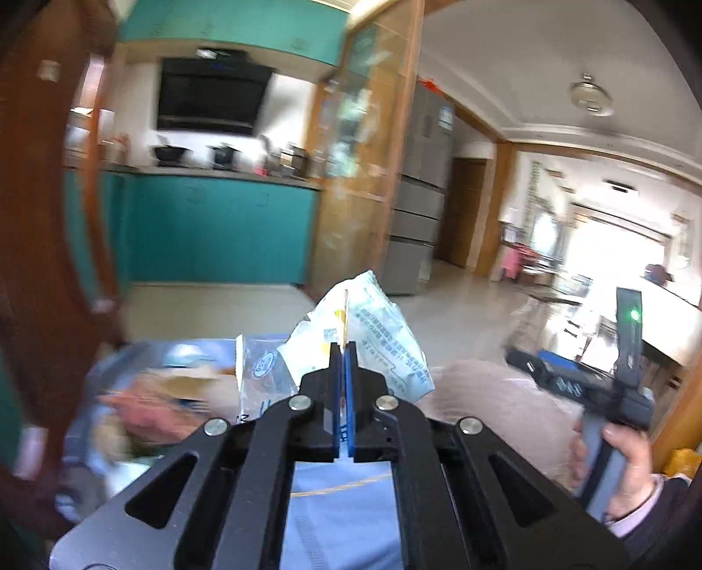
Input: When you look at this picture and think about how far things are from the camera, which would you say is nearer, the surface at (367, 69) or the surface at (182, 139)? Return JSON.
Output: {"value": "surface at (367, 69)"}
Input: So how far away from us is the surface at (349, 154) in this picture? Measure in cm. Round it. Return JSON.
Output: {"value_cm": 151}
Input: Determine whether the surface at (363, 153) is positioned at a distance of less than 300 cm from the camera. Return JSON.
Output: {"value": true}
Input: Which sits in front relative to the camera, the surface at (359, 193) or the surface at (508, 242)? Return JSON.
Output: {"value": "surface at (359, 193)"}
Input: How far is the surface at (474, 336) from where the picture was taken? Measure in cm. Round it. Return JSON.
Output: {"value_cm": 175}
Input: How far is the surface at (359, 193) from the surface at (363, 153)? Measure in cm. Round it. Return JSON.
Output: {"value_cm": 23}
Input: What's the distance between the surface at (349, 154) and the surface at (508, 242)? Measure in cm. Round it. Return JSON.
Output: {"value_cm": 363}
